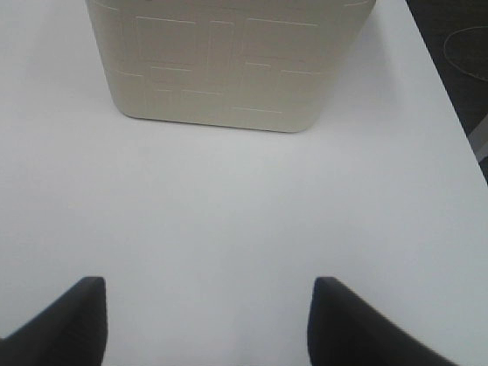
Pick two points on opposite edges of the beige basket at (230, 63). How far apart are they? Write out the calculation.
Real size ~ 20.3 cm
Opposite edges: (103, 65), (338, 65)
Size in the image = 338 - 103 = 235 px
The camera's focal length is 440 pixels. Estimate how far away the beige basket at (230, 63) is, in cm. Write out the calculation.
Distance from the camera = focal length * real size / size in the image = 440 * 20.3 / 235 = 38.0 cm
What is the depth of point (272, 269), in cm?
37.9
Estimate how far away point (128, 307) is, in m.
0.35
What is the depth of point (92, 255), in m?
0.38
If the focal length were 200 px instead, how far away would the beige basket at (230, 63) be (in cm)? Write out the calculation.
Distance from the camera = focal length * real size / size in the image = 200 * 20.3 / 235 = 17.3 cm
